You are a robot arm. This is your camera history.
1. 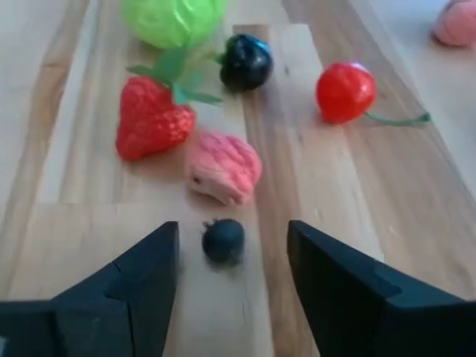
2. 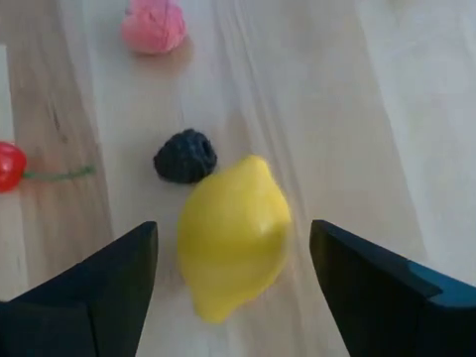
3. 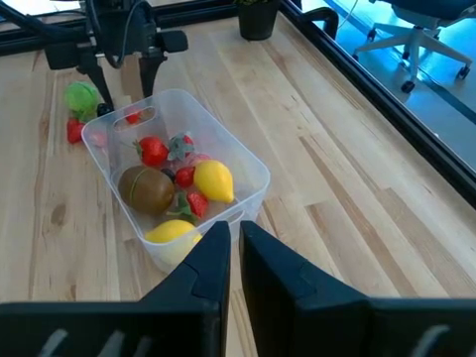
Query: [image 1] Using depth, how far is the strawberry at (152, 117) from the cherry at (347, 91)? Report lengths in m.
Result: 0.08 m
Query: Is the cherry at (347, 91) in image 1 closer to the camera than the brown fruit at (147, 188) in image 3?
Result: yes
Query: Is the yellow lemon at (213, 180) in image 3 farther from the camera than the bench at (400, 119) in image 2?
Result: yes
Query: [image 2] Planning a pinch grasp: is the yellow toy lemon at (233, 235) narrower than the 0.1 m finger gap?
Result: yes
